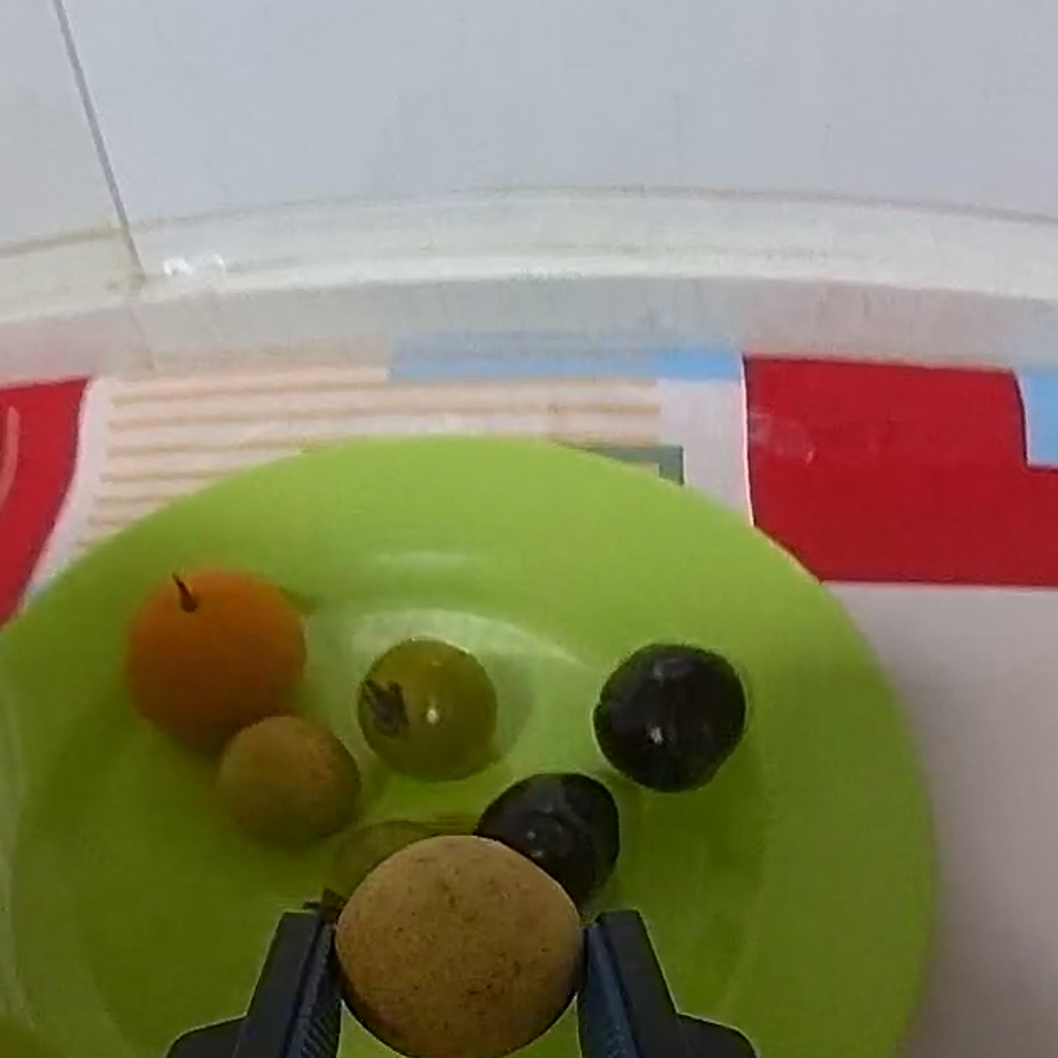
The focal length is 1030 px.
Sorting objects by depth in ascending order, with depth measured from the camera, which comes first, the round yellow-brown speckled fruit located at <457, 936> or the yellow fruit located at <289, 779>? the round yellow-brown speckled fruit
Which is horizontally closer to the right edge of the image, the round yellow-brown speckled fruit located at <457, 936> or the yellow fruit located at <289, 779>? the round yellow-brown speckled fruit
If this shot were printed on clear film and looked at from the front, would the round yellow-brown speckled fruit located at <457, 936> appear on the left or right of the yellow fruit located at <289, 779>? right
